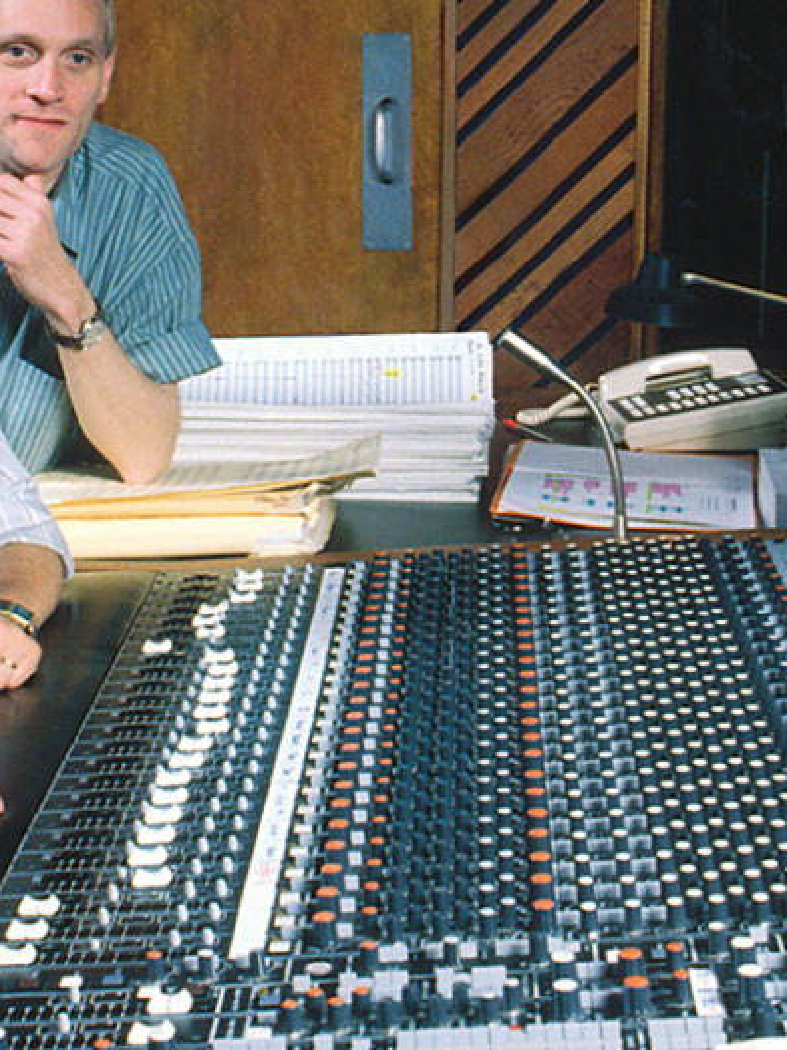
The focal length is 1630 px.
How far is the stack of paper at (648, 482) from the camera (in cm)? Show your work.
Endpoints: (497, 484), (757, 502)
Physical size ≈ 28.4 cm
Size in pixels = √((757 − 497)² + (502 − 484)²) = 261 px
Distance = focal length × physical size ÷ size in pixels = 1630 × 28.4 ÷ 261 = 177.4 cm
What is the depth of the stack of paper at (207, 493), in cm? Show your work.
Endpoints: (39, 495), (379, 457)
Physical size ≈ 34.0 cm
Size in pixels = √((379 − 39)² + (495 − 457)²) = 342 px
Distance = focal length × physical size ÷ size in pixels = 1630 × 34.0 ÷ 342 = 162.0 cm
